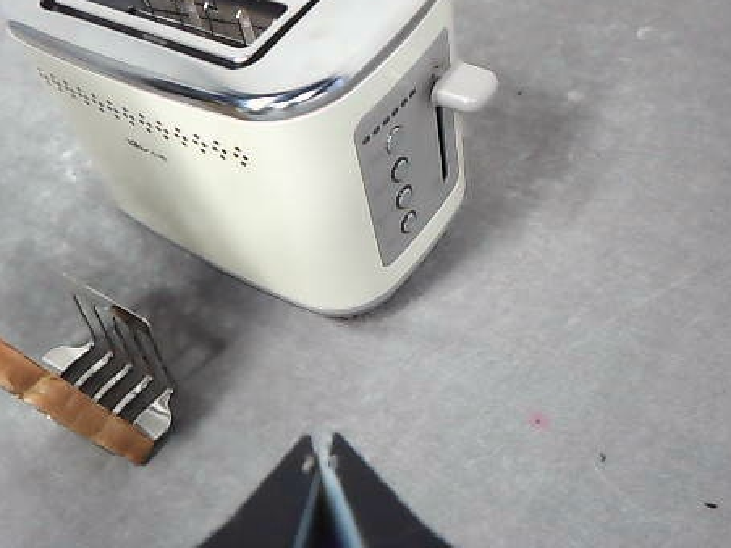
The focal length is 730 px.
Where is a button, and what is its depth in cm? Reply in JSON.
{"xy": [397, 136], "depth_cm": 36.6}
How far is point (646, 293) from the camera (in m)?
0.428
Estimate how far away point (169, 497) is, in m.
0.418
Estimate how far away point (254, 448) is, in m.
0.424
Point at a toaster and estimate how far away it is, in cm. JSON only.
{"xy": [264, 88], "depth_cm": 32.4}
